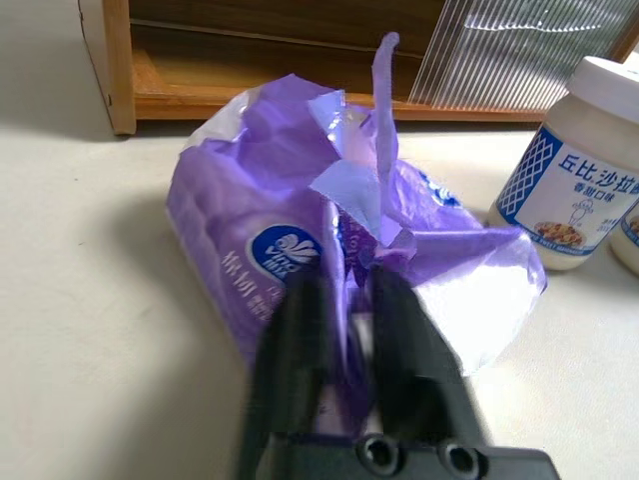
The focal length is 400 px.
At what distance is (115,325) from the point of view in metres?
0.123

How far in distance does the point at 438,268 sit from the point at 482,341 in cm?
2.4

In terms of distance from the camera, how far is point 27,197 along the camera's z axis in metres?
0.161

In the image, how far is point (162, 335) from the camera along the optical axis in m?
0.124

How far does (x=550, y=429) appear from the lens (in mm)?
131

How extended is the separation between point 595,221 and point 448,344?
153 millimetres

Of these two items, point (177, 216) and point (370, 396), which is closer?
point (370, 396)

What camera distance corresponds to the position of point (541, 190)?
190mm

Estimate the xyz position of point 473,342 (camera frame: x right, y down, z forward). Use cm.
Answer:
(4.3, 2.9, 11.1)

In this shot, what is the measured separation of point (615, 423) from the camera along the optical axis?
0.449ft

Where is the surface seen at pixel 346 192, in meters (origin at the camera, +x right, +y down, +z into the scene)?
(0.007, -0.013, 0.107)

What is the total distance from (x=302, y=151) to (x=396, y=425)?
83 mm

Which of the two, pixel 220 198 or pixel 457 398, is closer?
pixel 457 398

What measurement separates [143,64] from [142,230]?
0.451 ft

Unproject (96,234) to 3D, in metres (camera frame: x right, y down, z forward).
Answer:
(-0.087, -0.002, 0.151)

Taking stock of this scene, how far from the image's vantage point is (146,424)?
0.103m

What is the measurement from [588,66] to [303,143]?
13.7 cm

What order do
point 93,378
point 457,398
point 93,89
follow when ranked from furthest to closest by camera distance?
point 93,89 > point 93,378 > point 457,398

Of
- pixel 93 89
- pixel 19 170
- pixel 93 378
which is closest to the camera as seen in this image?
pixel 93 378

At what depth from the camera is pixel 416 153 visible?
0.286 metres

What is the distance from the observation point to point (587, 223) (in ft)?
0.614

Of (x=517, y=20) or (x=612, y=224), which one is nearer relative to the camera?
(x=612, y=224)

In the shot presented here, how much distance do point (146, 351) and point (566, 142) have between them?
19.2cm
